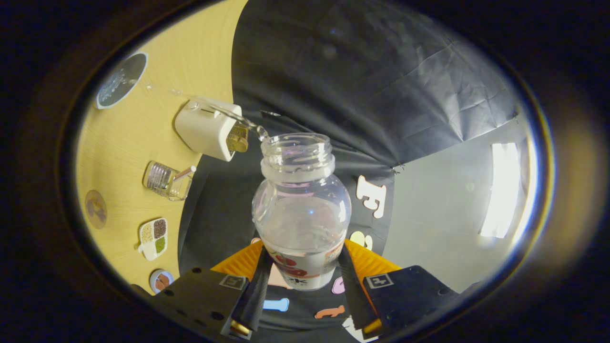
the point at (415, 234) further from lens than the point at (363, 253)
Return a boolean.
True

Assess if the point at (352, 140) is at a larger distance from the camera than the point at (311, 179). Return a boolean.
True

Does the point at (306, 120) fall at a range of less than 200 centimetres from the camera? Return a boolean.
True

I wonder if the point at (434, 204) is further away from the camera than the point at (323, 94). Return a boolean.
True

